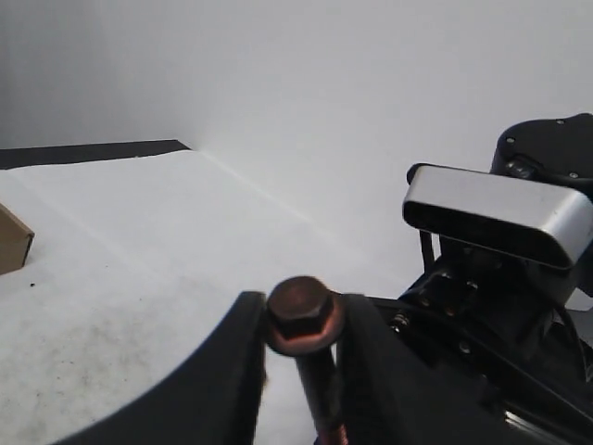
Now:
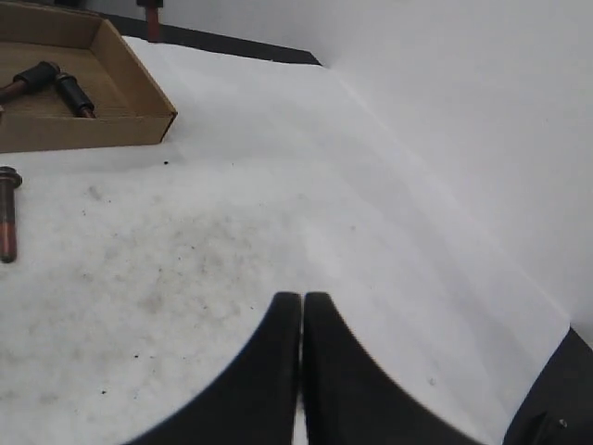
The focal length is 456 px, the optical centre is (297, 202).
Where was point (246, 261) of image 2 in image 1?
[133, 359]
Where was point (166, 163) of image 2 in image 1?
[32, 285]
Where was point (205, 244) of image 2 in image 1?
[85, 354]
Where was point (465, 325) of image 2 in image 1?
hidden
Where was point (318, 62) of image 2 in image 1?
[186, 147]
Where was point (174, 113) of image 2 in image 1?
[31, 234]
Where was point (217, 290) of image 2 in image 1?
[104, 397]
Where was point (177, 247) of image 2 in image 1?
[54, 367]
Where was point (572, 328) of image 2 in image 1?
hidden
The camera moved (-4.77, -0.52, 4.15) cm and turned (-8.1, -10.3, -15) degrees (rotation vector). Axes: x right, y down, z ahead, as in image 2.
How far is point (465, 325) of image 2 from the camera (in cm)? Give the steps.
Match in image 1: hidden, so can't triangulate
Depth by eye ≈ 51.0 cm
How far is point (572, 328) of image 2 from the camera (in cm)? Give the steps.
Match in image 1: hidden, so can't triangulate
Depth by eye ≈ 65.2 cm
